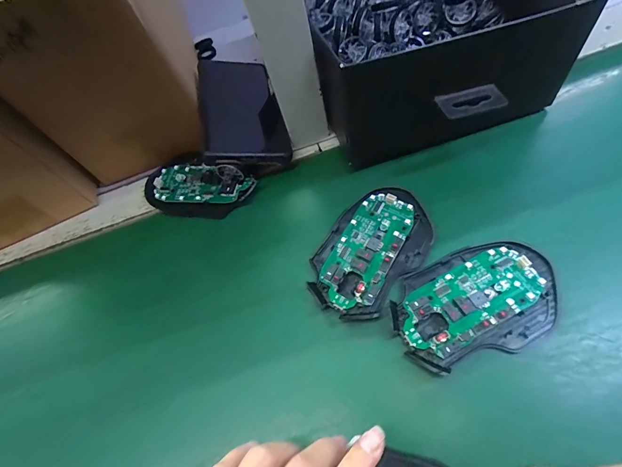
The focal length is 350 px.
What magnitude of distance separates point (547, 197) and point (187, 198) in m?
0.398

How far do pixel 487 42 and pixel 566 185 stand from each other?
0.217 m

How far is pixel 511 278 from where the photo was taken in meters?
0.238

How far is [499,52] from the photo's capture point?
0.896 ft

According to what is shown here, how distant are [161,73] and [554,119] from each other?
416 millimetres

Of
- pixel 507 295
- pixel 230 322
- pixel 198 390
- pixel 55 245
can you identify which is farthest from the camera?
pixel 198 390

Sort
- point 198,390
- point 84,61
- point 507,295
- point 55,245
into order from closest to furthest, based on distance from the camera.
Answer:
point 507,295 → point 84,61 → point 55,245 → point 198,390

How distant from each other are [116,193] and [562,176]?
49.1 cm

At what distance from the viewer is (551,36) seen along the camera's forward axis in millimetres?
260

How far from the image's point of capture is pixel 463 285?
0.790 ft

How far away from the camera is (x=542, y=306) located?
0.229 metres

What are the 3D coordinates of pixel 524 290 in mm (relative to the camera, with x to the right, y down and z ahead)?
(144, 38, 232)

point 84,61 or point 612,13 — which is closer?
point 84,61

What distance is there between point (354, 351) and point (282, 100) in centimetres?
21.2

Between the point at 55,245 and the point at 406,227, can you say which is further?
the point at 55,245

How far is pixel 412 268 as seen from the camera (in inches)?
10.27

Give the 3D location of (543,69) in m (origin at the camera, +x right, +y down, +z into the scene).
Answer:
(0.186, -0.131, 0.276)

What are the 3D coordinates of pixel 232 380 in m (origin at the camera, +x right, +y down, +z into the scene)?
(-0.149, 0.279, 0.655)

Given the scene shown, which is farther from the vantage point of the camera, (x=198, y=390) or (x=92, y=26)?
(x=198, y=390)

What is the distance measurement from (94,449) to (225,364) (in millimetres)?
277

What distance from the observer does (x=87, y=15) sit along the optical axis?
0.225 m

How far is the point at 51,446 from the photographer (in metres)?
0.591

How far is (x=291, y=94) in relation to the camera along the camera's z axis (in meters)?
0.292
